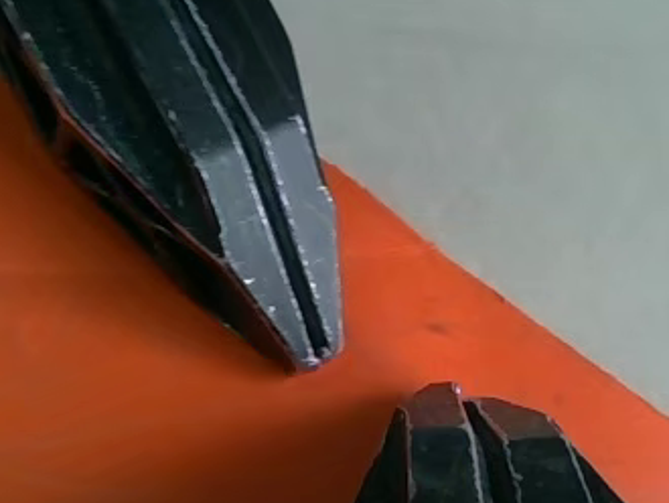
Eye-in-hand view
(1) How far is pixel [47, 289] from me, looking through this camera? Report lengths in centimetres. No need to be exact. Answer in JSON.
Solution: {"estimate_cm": 11}
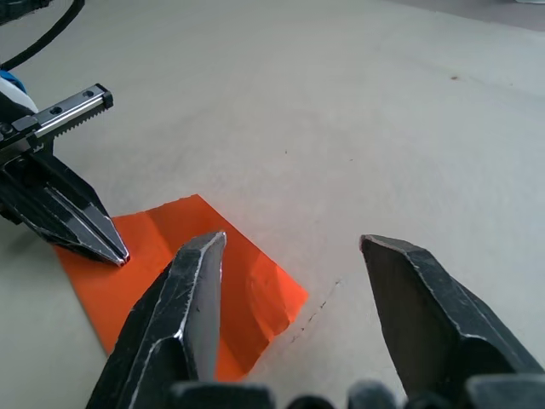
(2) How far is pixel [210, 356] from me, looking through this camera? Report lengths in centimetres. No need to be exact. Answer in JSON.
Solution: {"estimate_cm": 7}
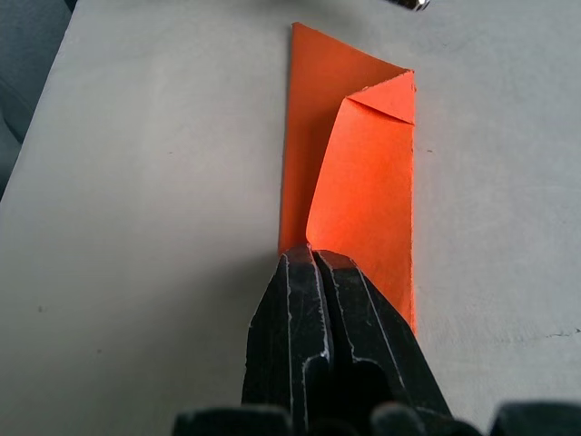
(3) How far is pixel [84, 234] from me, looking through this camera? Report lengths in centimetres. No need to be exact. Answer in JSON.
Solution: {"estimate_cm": 11}
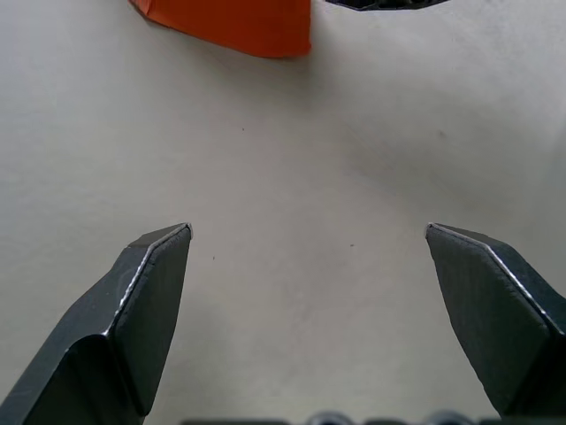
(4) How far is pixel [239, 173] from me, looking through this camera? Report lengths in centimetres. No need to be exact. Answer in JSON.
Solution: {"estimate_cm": 14}
